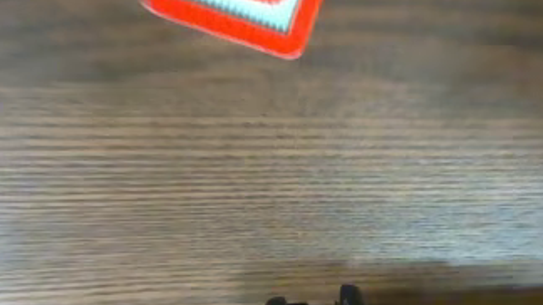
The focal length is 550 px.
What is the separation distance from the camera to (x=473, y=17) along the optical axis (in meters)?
0.133

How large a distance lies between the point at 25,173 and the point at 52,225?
0.015 metres

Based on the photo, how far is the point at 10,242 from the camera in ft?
0.464

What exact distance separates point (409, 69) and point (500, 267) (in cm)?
6.8

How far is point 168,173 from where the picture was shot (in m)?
0.139

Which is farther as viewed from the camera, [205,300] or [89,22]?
[205,300]

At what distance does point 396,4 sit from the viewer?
0.130m

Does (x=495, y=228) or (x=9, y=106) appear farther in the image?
(x=495, y=228)

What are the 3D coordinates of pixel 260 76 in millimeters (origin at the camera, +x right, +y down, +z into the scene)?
(-2, -19, 133)

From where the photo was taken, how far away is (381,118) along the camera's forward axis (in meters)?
0.140

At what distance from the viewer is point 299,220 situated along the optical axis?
14.7cm

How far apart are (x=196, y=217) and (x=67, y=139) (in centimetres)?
3.7

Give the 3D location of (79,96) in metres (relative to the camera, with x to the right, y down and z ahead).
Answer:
(-0.045, -0.013, 0.131)

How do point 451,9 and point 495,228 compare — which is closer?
point 451,9

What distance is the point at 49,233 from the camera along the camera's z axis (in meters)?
0.142

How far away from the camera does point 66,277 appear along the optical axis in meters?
0.146

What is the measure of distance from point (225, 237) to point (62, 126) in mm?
49

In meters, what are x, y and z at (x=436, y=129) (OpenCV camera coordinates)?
(0.044, -0.006, 0.142)

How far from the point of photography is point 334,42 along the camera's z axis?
13.2cm

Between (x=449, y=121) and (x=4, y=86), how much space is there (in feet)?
0.361
